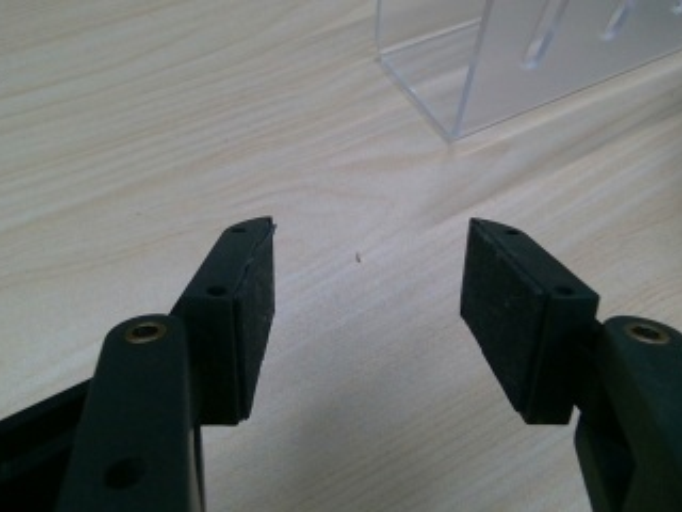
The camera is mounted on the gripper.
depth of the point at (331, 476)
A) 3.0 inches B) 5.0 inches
B)
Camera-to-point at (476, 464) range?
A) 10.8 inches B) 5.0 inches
B)
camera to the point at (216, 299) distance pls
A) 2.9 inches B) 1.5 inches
A)
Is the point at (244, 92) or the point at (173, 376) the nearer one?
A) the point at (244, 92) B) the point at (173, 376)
B)
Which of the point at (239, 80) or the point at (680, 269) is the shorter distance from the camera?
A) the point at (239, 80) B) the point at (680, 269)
B)
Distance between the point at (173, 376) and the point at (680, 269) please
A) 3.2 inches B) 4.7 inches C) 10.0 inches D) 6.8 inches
D)
